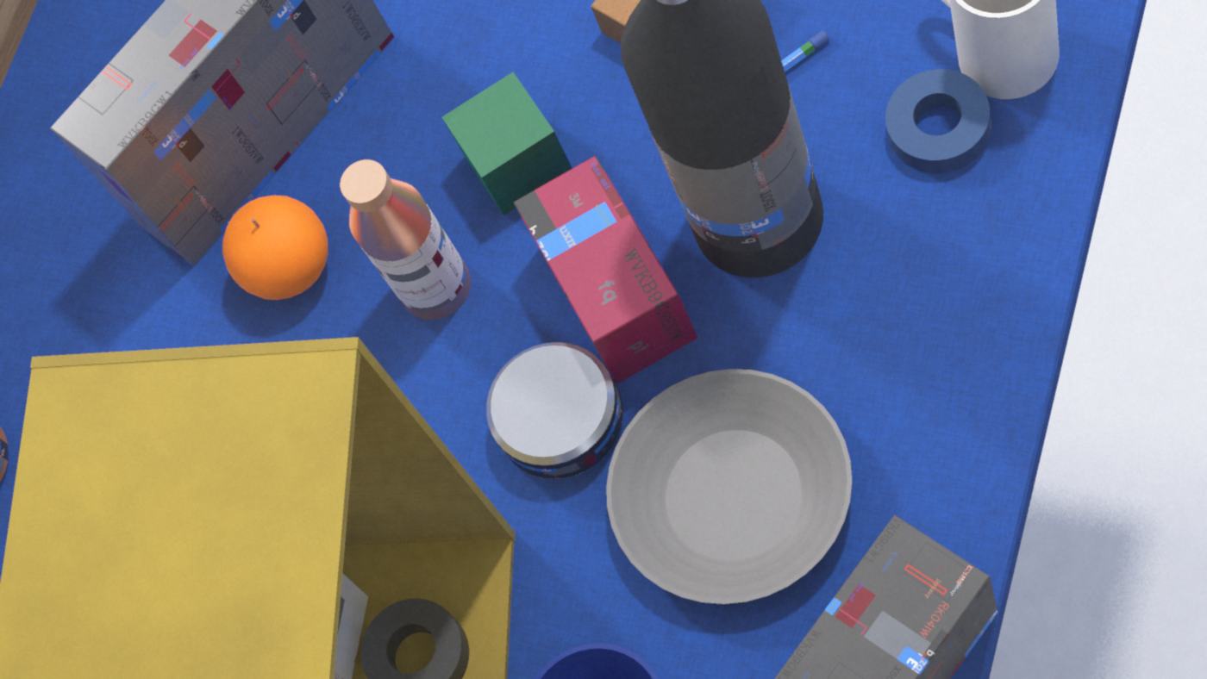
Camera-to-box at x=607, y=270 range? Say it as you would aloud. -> One hundred forty-one centimetres
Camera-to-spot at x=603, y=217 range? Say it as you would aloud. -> One hundred forty-three centimetres
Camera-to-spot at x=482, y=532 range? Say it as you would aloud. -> One hundred forty-one centimetres
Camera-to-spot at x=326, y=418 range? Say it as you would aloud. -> One hundred thirteen centimetres
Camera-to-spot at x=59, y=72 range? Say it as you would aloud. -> One hundred sixty-six centimetres
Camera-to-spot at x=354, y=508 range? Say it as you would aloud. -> One hundred thirty-eight centimetres
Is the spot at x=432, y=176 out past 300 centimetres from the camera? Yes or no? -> No
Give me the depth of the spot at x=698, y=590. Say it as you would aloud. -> One hundred thirty-seven centimetres
